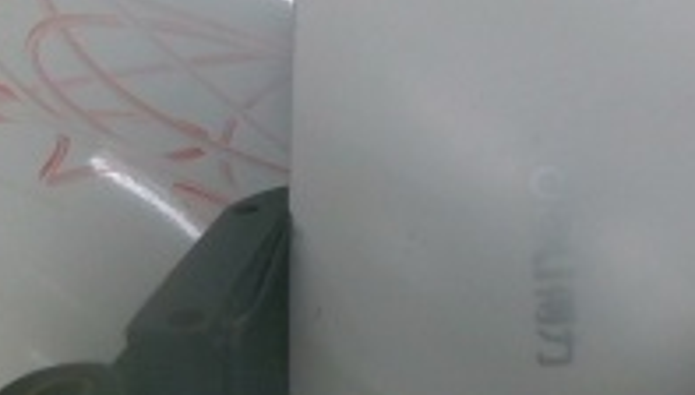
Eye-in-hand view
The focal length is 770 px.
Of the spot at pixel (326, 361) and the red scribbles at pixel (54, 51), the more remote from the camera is the red scribbles at pixel (54, 51).
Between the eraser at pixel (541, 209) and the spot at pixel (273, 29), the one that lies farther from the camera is the spot at pixel (273, 29).
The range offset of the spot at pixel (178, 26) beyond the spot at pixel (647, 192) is 49 mm.
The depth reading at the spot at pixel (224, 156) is 126 mm.
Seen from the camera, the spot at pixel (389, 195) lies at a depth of 86 mm.
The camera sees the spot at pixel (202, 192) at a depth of 126 mm.
